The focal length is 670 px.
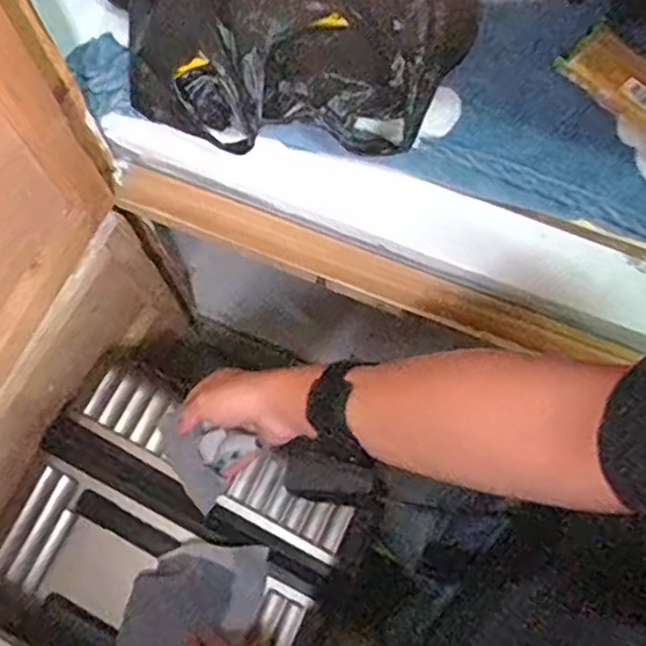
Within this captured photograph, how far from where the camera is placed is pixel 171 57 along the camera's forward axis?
0.558m

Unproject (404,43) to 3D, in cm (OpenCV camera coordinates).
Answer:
(6.8, -23.4, 55.3)

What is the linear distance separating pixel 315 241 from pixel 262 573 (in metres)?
0.357

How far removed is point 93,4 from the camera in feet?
1.979

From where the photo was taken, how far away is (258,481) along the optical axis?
0.762 m

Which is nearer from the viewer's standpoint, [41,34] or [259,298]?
[41,34]

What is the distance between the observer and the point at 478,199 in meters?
0.623

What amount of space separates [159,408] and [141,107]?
356 mm

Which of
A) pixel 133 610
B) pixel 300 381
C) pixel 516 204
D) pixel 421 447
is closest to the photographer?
pixel 421 447

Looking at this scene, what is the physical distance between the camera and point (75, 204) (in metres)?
0.599

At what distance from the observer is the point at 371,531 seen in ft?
2.452

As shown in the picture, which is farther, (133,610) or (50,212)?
(133,610)

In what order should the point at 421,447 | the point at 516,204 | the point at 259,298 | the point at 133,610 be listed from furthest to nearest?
1. the point at 259,298
2. the point at 133,610
3. the point at 516,204
4. the point at 421,447

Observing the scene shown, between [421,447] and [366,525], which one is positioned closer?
[421,447]

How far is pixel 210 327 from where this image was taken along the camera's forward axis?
3.926 ft

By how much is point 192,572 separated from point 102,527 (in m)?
0.114

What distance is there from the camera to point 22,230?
56.7 cm

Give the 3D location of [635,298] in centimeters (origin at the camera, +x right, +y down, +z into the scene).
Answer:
(27.1, -2.3, 61.4)

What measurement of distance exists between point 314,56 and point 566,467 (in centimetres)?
37.1

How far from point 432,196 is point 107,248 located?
34.4 cm

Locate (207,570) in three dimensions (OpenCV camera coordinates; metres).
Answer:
(-0.122, 0.258, 0.724)

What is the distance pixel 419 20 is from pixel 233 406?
355mm

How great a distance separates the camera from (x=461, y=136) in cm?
60.2
